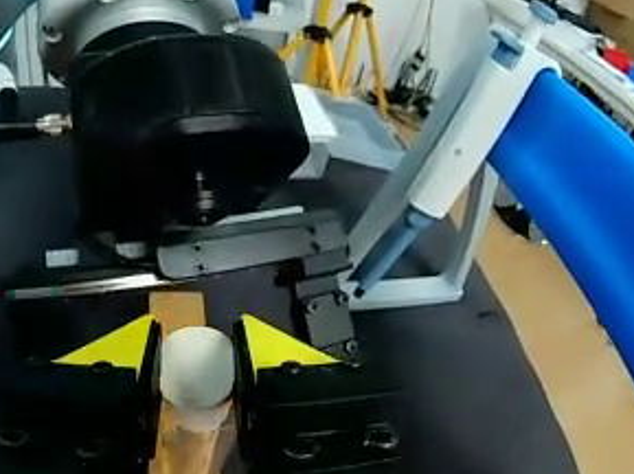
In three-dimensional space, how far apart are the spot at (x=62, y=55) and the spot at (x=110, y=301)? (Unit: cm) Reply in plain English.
I get 25.6cm.

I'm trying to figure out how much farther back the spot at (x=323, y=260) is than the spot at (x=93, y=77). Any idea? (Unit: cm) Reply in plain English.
Close to 7.8cm.

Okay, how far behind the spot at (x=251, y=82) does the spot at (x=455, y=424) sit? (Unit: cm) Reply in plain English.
The gap is 25.8cm.

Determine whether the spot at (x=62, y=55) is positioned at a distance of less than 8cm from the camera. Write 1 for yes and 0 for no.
0

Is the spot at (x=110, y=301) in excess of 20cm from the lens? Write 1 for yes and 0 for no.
1

